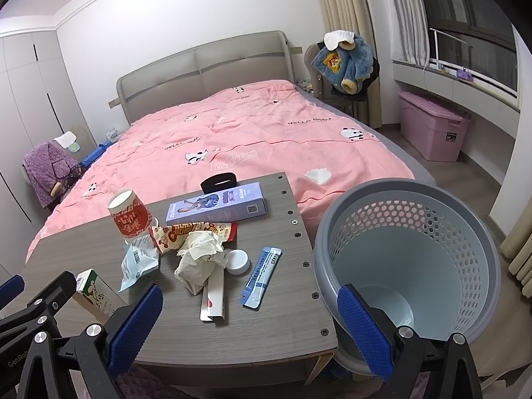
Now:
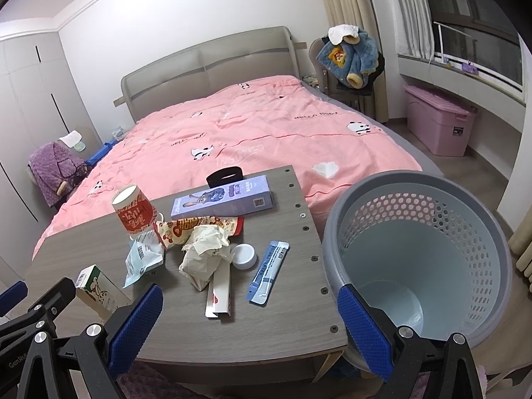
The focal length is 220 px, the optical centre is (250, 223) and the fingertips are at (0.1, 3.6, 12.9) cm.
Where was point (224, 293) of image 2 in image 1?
[218, 297]
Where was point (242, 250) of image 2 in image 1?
[236, 255]
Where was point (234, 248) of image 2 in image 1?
[228, 254]
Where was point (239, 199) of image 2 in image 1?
[232, 206]
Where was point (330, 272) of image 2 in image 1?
[321, 278]
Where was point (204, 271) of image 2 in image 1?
[199, 276]
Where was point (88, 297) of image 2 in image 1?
[86, 300]
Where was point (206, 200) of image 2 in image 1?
[201, 206]
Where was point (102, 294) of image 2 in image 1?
[99, 298]
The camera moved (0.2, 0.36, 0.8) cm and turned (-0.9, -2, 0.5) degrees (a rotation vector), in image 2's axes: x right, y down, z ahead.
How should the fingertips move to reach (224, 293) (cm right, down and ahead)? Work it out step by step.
Same point in image 1: (218, 297)
Lens distortion: small
Corrected for the turn = (218, 297) rotated by (0.9, 2, -0.5) degrees = (227, 293)
Parallax in x = 227 − 224 = 3 px, too small to triangulate
Depth by eye ≈ 22.0 cm
Right of the camera ≈ -2.7 cm
Down from the camera ≈ 7.2 cm
Offset = (right, down, depth) − fingertips = (-2.7, 7.2, 22.0) − (0.1, 3.6, 12.9) = (-2.8, 3.6, 9.1) cm
Would closing now pinch that exact spot? no
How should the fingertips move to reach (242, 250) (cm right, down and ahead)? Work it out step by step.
Same point in image 1: (236, 255)
Lens distortion: small
Corrected for the turn = (236, 255) rotated by (0.9, 2, -0.5) degrees = (244, 252)
Parallax in x = 244 − 242 = 2 px, too small to triangulate
Depth by eye ≈ 25.9 cm
Right of the camera = (x − centre x) × depth / focal length = (242 − 250) × 25.9 / 220 = -0.9 cm
Down from the camera = (y − centre y) × depth / focal length = (250 − 223) × 25.9 / 220 = 3.2 cm
Offset = (right, down, depth) − fingertips = (-0.9, 3.2, 25.9) − (0.1, 3.6, 12.9) = (-1.0, -0.4, 13.0) cm
Would closing now pinch that exact spot? no
